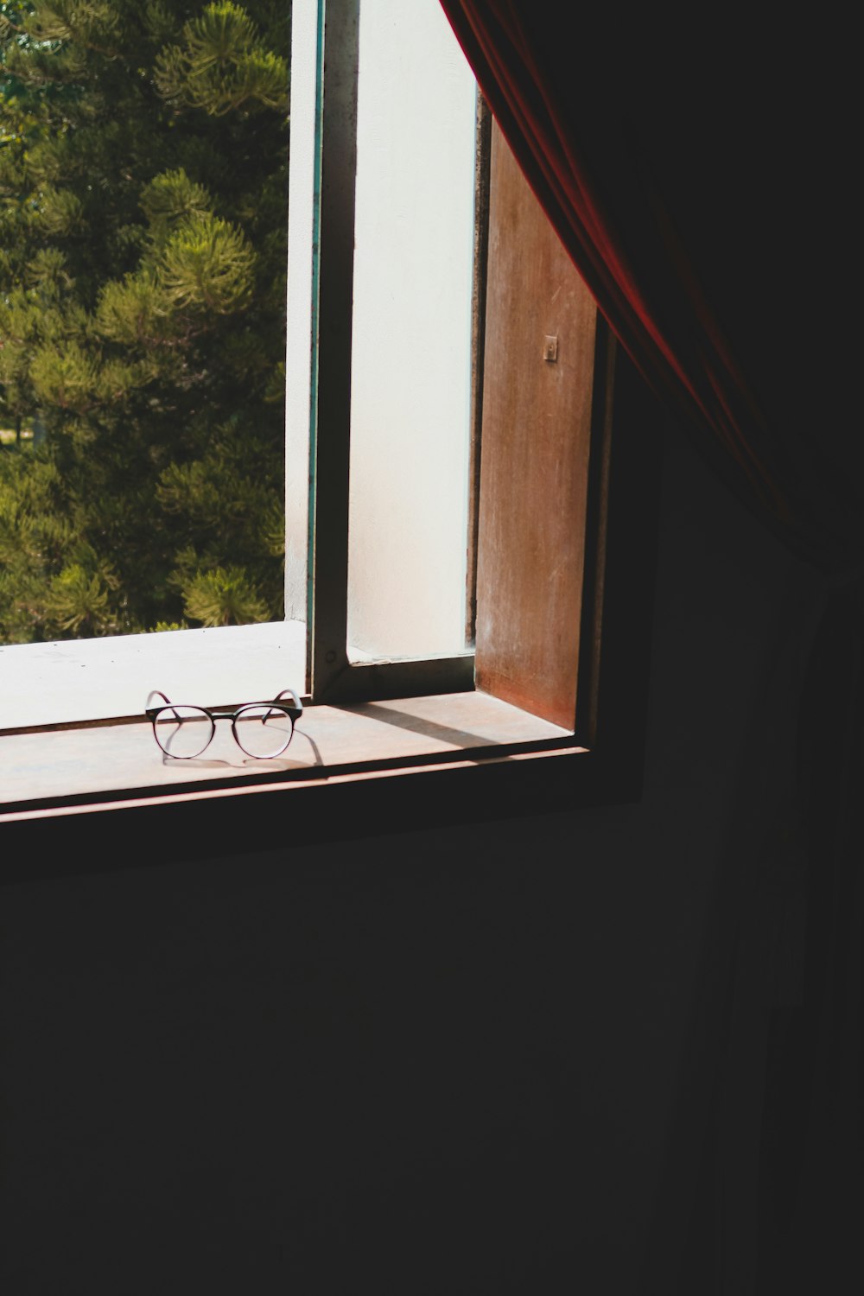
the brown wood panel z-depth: 1.88 meters
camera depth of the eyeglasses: 1.84 meters
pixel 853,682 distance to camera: 1.90 meters
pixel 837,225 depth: 1.78 meters
